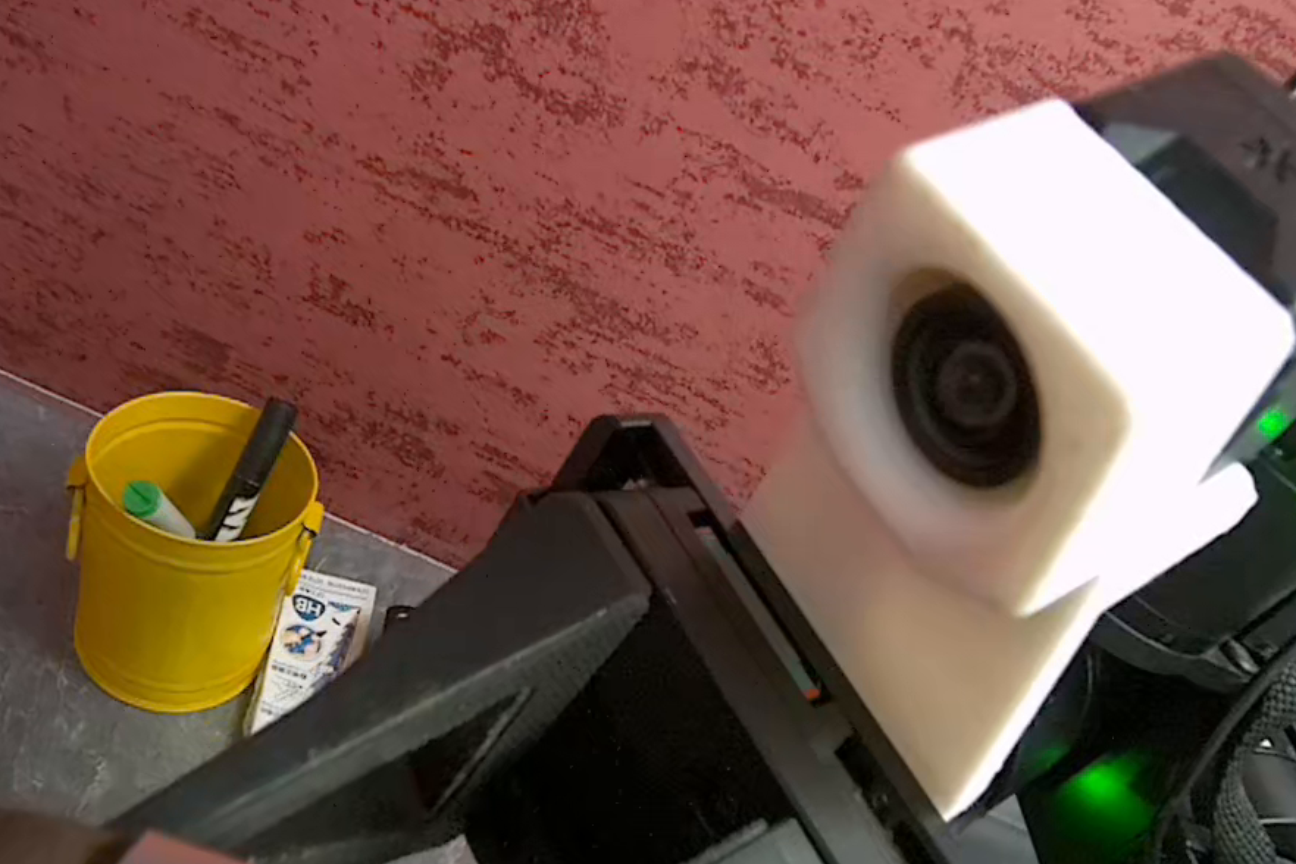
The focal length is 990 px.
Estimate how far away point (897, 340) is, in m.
0.10
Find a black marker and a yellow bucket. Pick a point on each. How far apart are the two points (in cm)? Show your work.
Black marker: at (256, 465), depth: about 46.4 cm
Yellow bucket: at (178, 606), depth: about 44.0 cm
Offset in the image plane: about 6.6 cm
Depth offset = 46.4 - 44.0 = 2.4 cm
Distance = sqrt(offset in the image plane^2 + depth offset^2) = sqrt(6.6^2 + 2.4^2) = 7.0 cm
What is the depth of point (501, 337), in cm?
57.9
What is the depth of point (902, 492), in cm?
11.0
